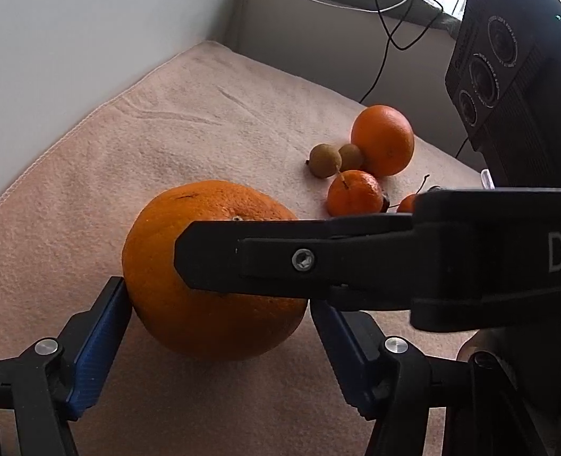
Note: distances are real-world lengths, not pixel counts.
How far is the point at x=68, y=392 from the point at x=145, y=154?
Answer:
0.175 m
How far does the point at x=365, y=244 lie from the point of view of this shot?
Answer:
0.062 m
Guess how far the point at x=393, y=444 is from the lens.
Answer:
0.051 m
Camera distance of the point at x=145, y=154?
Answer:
0.201 m
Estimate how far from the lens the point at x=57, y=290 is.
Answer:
0.122 m
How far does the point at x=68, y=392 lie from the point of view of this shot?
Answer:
0.057 m
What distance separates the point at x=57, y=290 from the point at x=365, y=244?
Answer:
0.134 m
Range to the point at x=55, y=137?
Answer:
0.163 m
